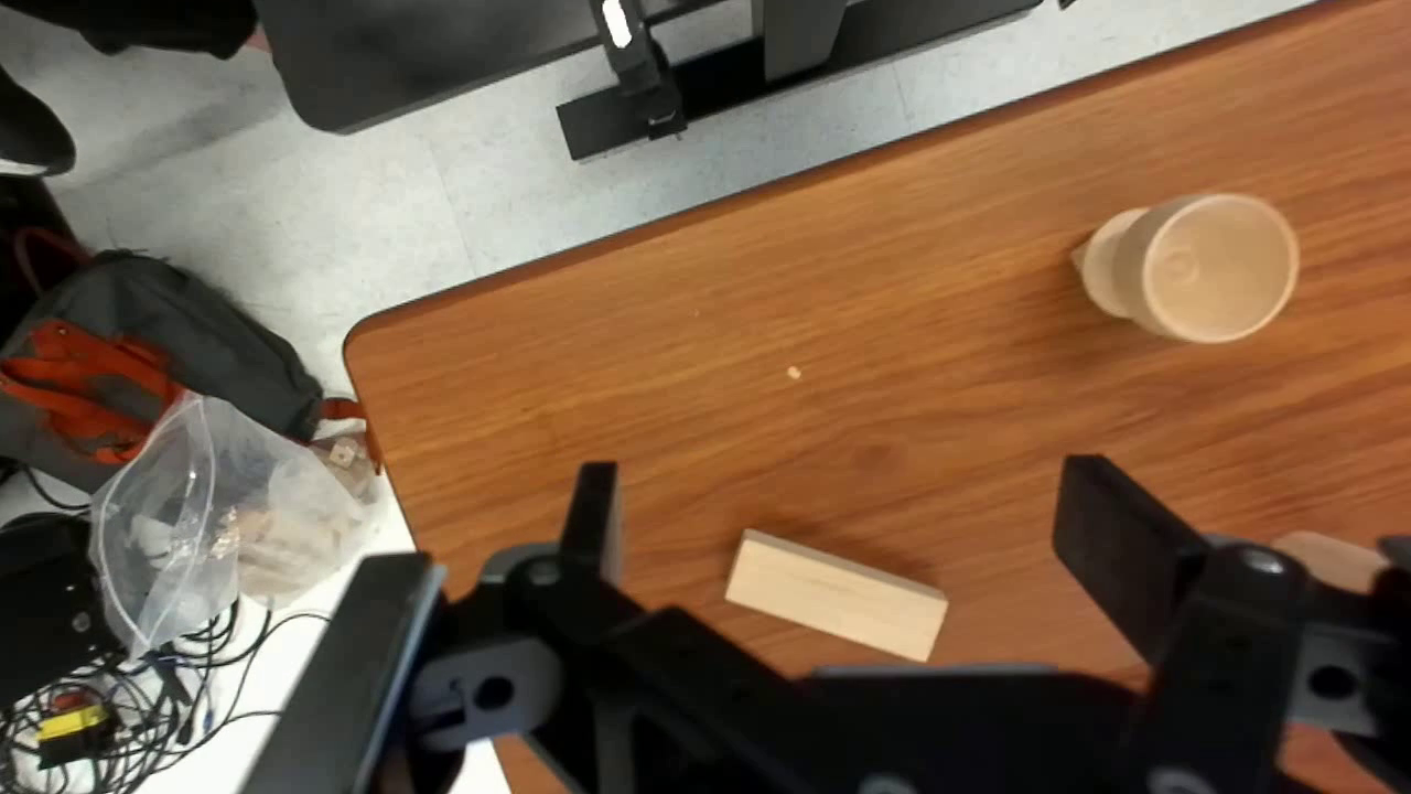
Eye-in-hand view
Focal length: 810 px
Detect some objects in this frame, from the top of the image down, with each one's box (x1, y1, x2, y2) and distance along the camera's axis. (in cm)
1. beige plastic cup: [1073, 194, 1300, 343]; 25.7 cm
2. beige round object: [1073, 207, 1149, 319]; 29.2 cm
3. clear plastic bag: [90, 393, 375, 656]; 86.2 cm
4. wooden block: [725, 529, 948, 662]; 34.6 cm
5. yellow and black device: [37, 704, 116, 769]; 120.6 cm

